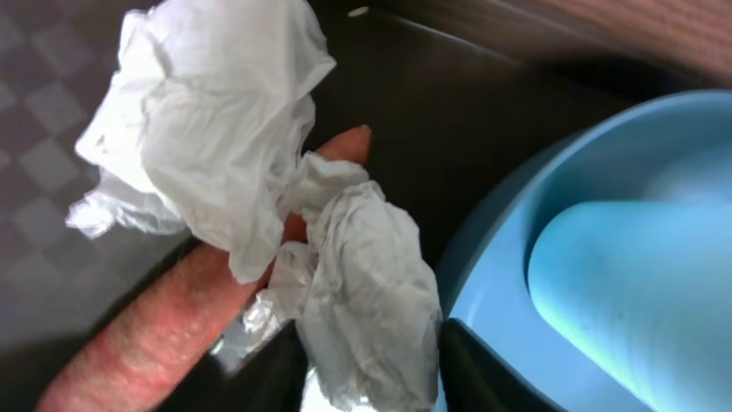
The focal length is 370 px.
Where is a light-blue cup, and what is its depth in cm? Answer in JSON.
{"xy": [631, 262], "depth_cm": 10.8}
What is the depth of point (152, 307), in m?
0.103
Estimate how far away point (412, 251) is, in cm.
8.9
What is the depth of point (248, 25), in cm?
9.0
